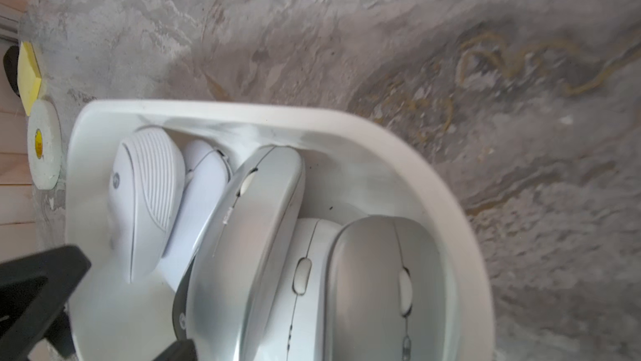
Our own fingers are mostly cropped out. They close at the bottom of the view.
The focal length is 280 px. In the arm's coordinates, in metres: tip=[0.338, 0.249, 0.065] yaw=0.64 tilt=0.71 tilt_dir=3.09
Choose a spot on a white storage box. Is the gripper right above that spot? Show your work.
White storage box: pixel (126, 322)
Where the gripper would land: (385, 302)
Offset right in the picture ≈ -0.160 m
Offset up in the picture ≈ -0.032 m
Picture right, in the arm's axes = (cos(yaw), sin(yaw)) = (cos(0.64), sin(0.64)) = (0.802, 0.597)
Picture up, in the arm's axes = (-sin(yaw), cos(yaw)) = (-0.597, 0.802)
Move = offset right × picture right + offset up × picture up = -0.160 × (0.802, 0.597) + (-0.032) × (-0.597, 0.802) = (-0.109, -0.121) m
Goal = tip + move = (0.338, 0.249) + (-0.109, -0.121) = (0.229, 0.128) m
Distance to move = √((-0.109)² + (-0.121)²) = 0.163 m
Lined up (within 0.02 m)? 0.163 ≥ 0.02, so no
